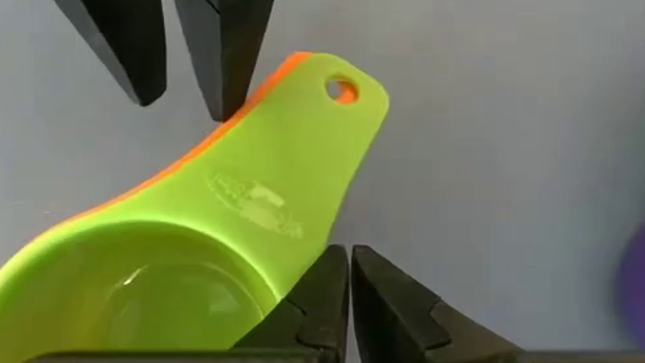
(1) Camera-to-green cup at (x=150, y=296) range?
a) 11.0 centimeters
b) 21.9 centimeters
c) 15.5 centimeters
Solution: a) 11.0 centimeters
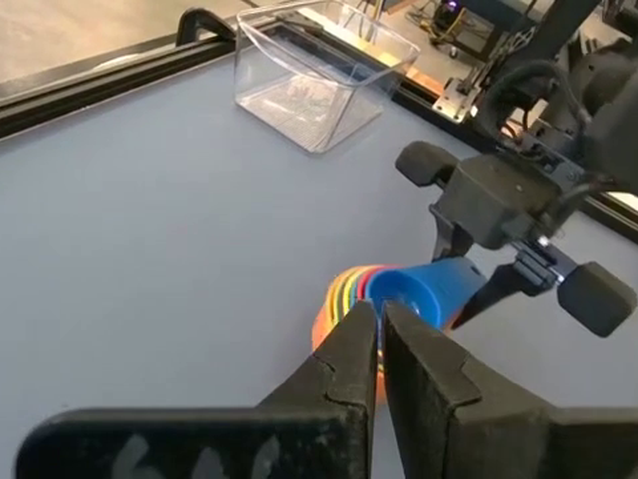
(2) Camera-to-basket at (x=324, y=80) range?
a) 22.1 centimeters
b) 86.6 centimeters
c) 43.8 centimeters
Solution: c) 43.8 centimeters
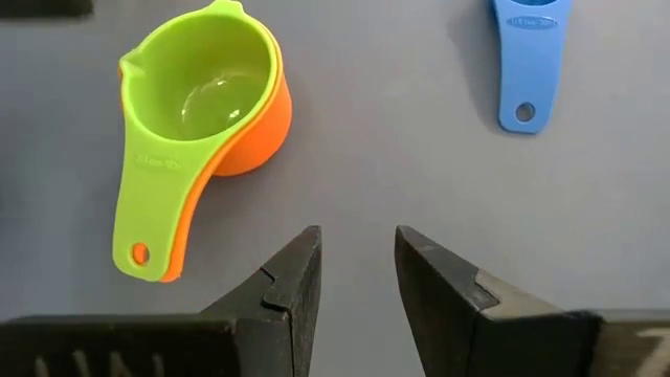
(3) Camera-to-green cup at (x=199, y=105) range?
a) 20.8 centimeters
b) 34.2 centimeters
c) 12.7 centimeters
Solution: a) 20.8 centimeters
